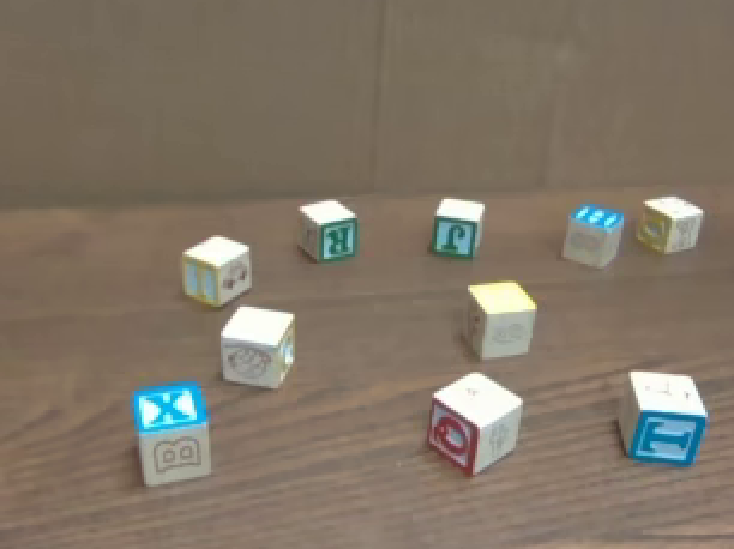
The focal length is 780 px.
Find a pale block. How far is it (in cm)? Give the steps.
Location: (257, 332)
Edges: (257, 308), (257, 384)
Apparent span = 384 - 308 = 76 px
Actual span: about 4.0 cm
Distance from the camera = focal length * actual span / apparent span = 780 * 4.0 / 76 = 41.1 cm
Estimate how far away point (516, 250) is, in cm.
55.4
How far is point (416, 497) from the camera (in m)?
0.34
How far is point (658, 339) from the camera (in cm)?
45.5
